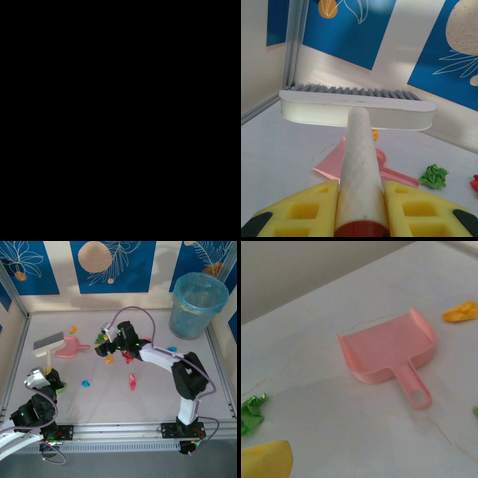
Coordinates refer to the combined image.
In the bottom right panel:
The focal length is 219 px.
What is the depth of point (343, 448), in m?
0.267
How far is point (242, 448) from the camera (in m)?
0.294
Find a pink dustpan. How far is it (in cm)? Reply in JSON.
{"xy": [389, 352], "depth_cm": 34.3}
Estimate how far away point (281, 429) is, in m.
0.299
